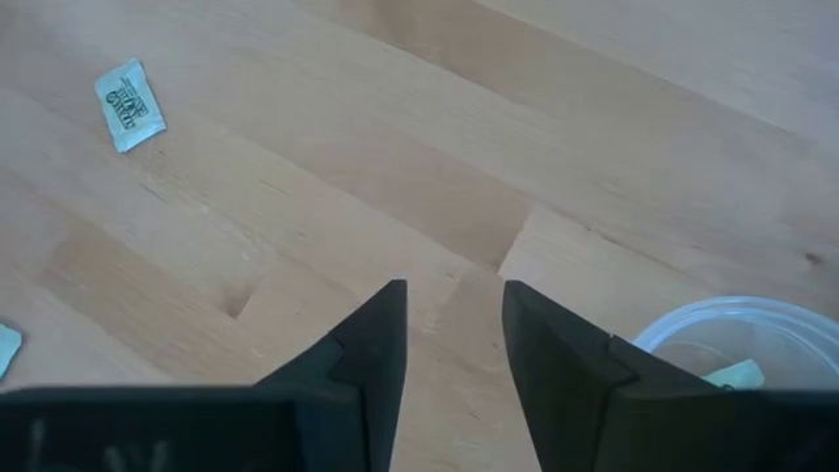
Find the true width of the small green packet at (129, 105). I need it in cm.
3.5 cm
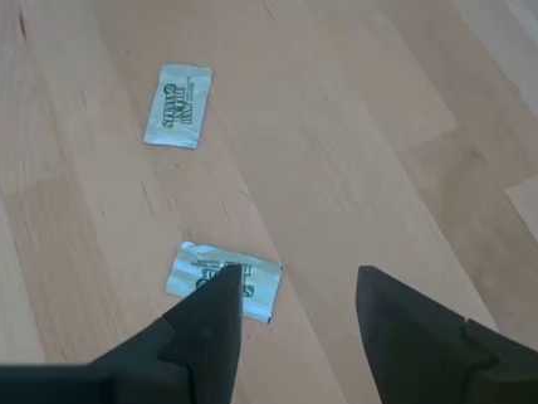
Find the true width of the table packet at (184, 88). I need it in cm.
3.5 cm
